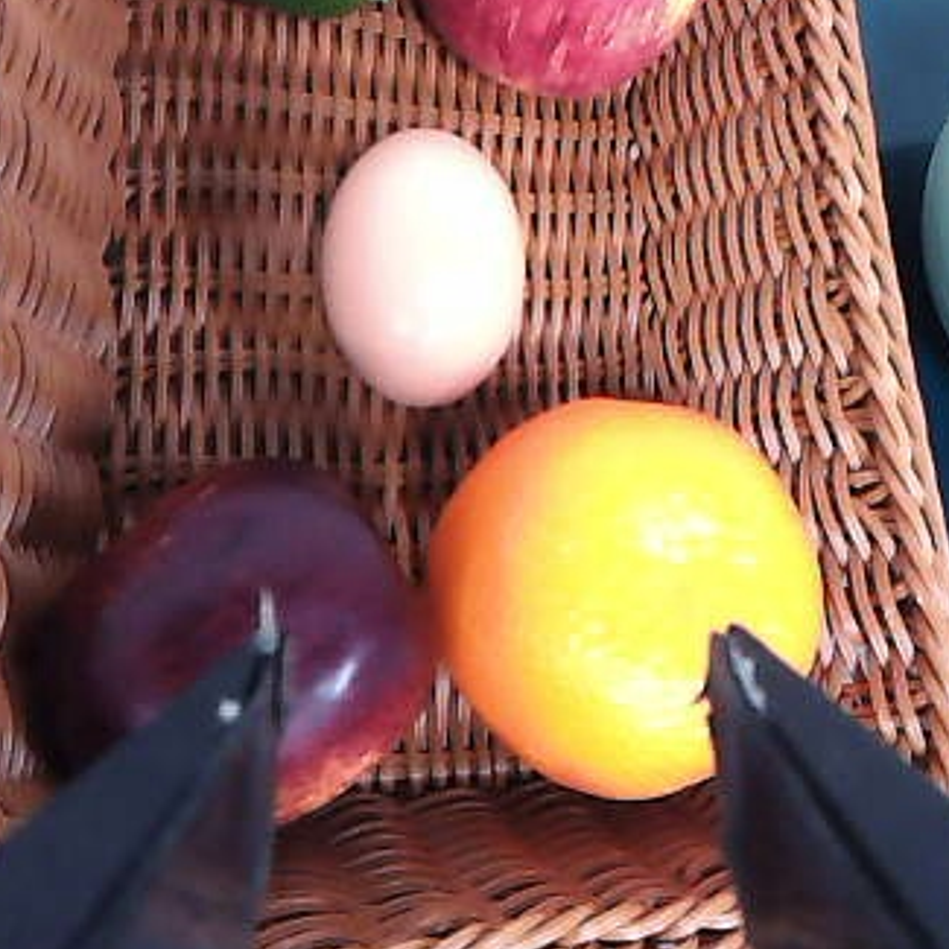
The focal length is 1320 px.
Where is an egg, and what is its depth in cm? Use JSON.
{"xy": [421, 243], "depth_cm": 27.0}
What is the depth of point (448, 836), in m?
0.257
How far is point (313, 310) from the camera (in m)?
0.301
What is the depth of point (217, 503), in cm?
22.7
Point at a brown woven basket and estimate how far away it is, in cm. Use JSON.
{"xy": [135, 141], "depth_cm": 29.7}
